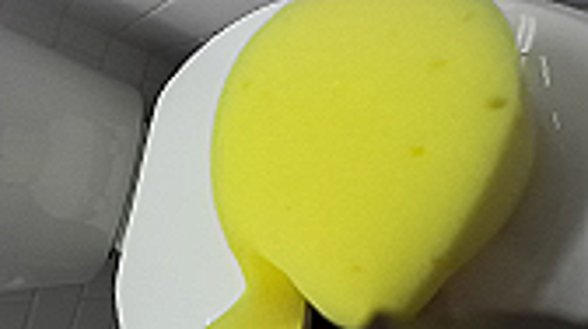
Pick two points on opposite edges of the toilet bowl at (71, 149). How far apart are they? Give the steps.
Physical size ≈ 33.7 cm
Edge pixels: (71, 61), (71, 281)
Size in the image = 281 − 61 = 220 px
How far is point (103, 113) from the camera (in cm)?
45.2
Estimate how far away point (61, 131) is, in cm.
41.6
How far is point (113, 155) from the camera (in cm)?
46.0
